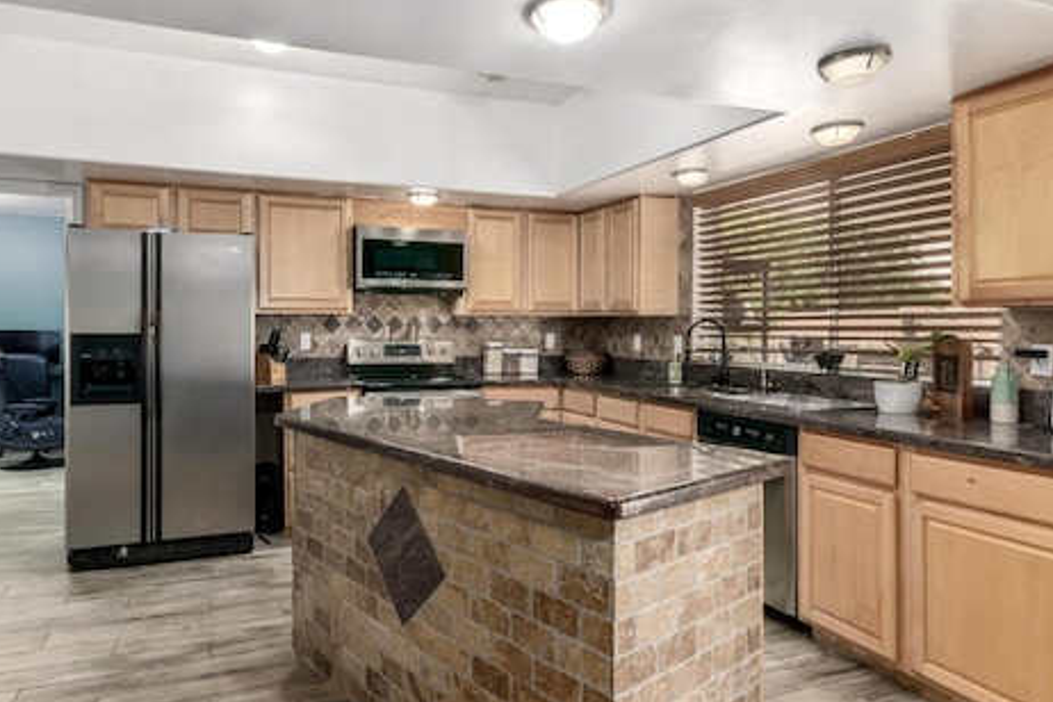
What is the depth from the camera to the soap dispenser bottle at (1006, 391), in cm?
270.1
